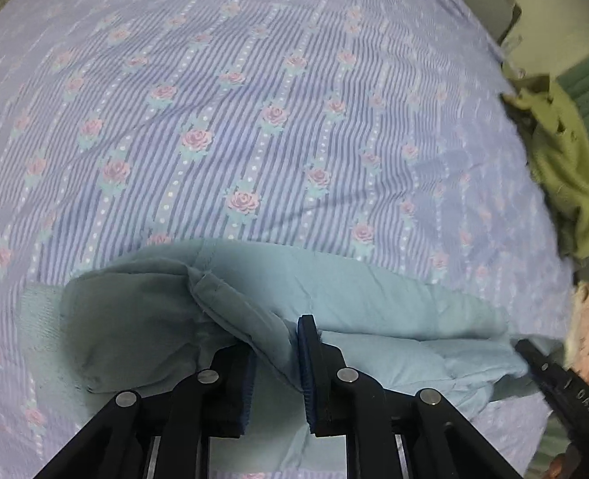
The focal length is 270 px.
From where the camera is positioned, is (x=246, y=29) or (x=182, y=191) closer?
(x=182, y=191)

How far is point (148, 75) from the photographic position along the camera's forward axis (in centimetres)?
19.5

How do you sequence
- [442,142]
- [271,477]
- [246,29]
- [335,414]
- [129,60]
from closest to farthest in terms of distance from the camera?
[335,414]
[271,477]
[129,60]
[246,29]
[442,142]

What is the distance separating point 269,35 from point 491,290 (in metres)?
0.409

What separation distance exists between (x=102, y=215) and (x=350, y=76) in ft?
0.929

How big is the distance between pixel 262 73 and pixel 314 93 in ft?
0.177

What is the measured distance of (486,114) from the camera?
38.7 centimetres

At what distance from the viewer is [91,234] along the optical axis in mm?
159

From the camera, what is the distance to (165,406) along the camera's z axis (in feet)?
0.200

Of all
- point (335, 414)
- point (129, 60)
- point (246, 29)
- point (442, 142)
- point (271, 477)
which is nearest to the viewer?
point (335, 414)

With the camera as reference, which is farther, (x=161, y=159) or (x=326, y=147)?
(x=326, y=147)

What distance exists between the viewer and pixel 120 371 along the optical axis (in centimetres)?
11.3

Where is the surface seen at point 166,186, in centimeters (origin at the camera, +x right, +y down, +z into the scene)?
(-9.3, -4.0, 18.1)

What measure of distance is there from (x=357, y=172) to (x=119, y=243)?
0.205 meters

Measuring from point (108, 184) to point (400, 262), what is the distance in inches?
9.98

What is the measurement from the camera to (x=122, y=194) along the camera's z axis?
17.1 centimetres

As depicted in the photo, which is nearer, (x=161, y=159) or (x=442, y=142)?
(x=161, y=159)

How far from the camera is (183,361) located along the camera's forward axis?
121 mm

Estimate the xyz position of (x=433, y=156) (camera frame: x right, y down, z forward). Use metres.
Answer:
(0.166, -0.101, 0.286)

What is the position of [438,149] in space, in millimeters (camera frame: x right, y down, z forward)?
(179, -113, 293)

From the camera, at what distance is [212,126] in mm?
202

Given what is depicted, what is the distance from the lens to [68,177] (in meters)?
0.158

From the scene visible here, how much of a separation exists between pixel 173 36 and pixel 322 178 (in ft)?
0.742
